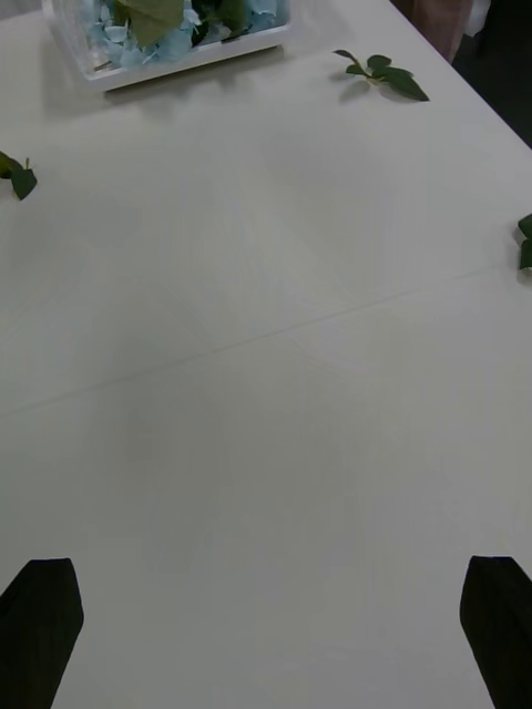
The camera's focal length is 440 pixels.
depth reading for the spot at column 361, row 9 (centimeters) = 74.3
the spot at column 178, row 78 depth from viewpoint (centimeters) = 69.9
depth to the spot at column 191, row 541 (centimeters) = 36.4
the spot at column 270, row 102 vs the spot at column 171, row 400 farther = spot at column 270, row 102
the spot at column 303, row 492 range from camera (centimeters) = 37.3
